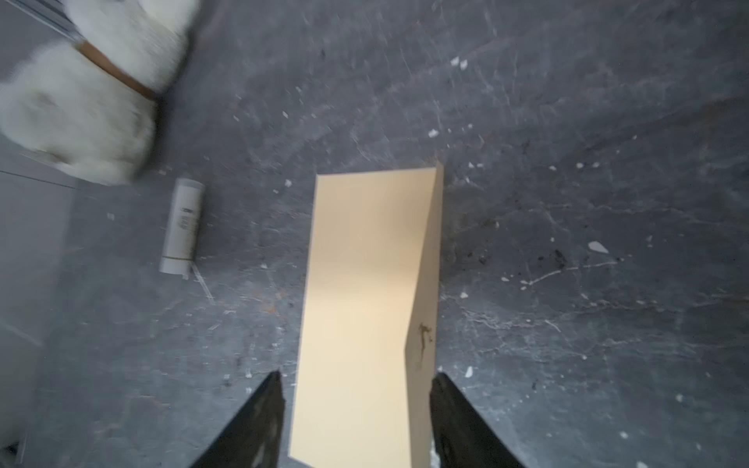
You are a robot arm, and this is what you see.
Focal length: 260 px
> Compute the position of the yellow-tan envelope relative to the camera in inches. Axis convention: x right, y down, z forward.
(0.2, 1.4, 8.1)
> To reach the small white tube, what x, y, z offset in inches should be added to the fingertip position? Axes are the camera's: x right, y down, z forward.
(-7.4, -2.3, 7.4)
